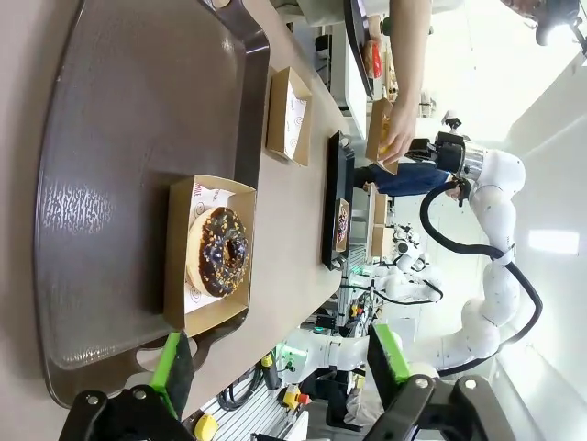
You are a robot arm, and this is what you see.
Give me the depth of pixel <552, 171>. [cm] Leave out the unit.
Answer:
237.8
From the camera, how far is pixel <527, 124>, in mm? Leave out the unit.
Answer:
2897
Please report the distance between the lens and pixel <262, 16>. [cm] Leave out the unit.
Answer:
46.7
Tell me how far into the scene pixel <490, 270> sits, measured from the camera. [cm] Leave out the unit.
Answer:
72.1
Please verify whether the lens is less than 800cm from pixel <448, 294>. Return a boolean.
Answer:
true
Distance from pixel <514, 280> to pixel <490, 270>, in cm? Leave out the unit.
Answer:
7.0
